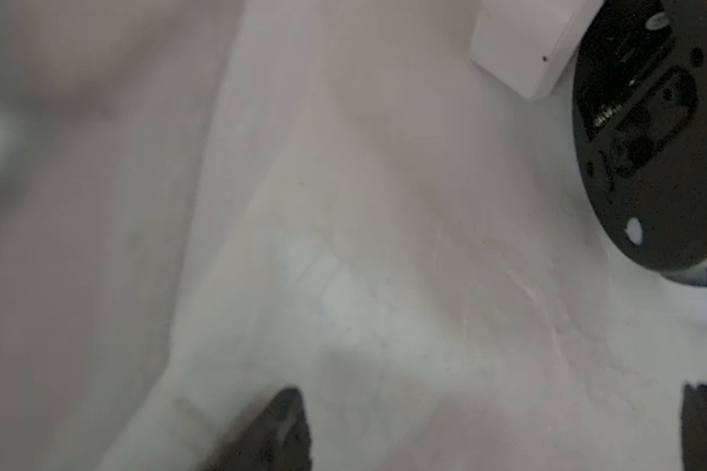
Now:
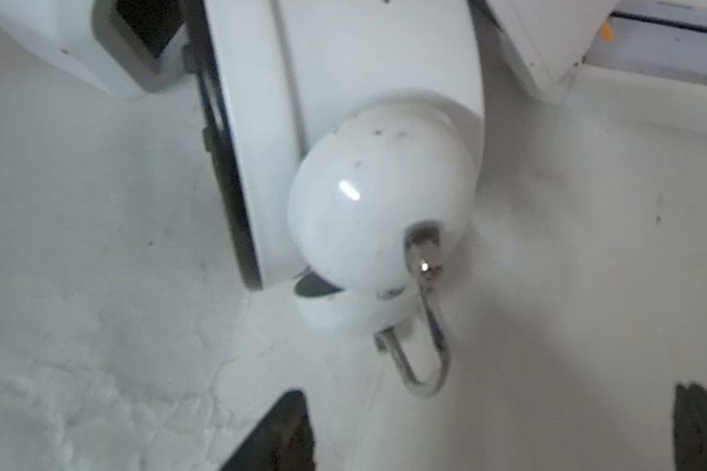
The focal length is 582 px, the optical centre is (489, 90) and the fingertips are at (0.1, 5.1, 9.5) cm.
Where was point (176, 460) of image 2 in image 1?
[599, 385]
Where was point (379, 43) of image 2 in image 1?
out of view
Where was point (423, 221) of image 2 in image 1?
out of view
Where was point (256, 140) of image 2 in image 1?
out of view
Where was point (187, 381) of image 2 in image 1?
[592, 327]
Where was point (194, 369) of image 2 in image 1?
[593, 319]
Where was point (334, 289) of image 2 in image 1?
out of view
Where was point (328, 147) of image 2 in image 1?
out of view
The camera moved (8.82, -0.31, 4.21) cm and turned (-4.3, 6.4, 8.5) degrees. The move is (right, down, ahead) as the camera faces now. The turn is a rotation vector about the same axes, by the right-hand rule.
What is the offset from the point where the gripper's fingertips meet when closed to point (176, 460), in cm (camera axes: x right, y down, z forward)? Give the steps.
Same point in image 1: (599, 385)
Lens distortion: small
Corrected for the turn = (599, 385) rotated by (4.3, -6.4, -8.5) degrees = (567, 314)
Parallax in x = 567 − 176 = 391 px
Pixels from centre = 567 − 489 = 78 px
Depth = (focal length × move right − pixels from centre × move ahead) / parallax = (582 × 8.82 − 78 × 4.21) / 391 = (5133.24 − 328.38) / 391 = 4804.86 / 391 = 12.3 cm
Right of the camera ≈ -6.6 cm
Down from the camera ≈ 7.3 cm
From the fingertips = (right, down, depth) − fingertips = (-6.6, 7.3, 12.3) − (0.1, 5.1, 9.5) = (-6.7, 2.2, 2.8) cm
If I closed now, would that point be between the fingertips? no
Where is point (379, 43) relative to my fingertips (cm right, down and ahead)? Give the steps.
Same point in image 1: out of view, so can't triangulate
Depth by eye ≈ 10.6 cm
Right of the camera = (x − centre x) × depth / focal length = (379 − 489) × 10.6 / 582 = -2.0 cm
Down from the camera = (y − centre y) × depth / focal length = (43 − 90) × 10.6 / 582 = -0.9 cm
From the fingertips = (right, down, depth) − fingertips = (-2.0, -0.9, 10.6) − (0.1, 5.1, 9.5) = (-2.1, -6.0, 1.1) cm
If I closed now, would that point be between the fingertips? no
